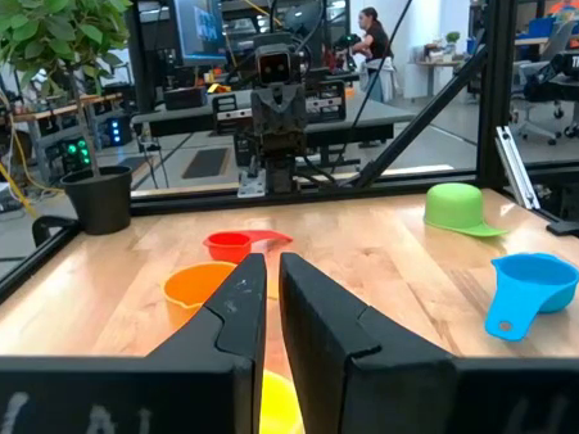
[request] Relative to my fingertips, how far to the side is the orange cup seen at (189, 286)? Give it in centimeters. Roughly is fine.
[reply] 6 left
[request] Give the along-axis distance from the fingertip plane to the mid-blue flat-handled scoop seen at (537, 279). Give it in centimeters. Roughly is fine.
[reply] 26
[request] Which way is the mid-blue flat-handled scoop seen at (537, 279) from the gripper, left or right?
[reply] right
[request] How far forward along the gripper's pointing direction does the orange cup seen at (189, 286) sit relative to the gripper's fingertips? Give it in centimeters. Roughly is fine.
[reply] 27
